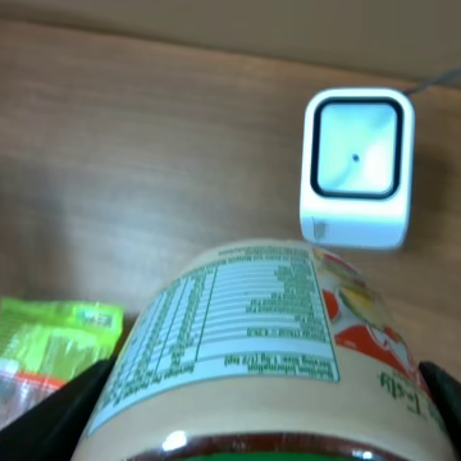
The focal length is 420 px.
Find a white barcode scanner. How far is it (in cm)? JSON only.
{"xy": [359, 119], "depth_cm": 34.2}
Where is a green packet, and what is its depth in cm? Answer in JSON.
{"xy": [55, 337], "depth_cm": 39.1}
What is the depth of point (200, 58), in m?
0.505
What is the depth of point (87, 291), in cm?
43.1
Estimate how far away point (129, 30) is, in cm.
53.1
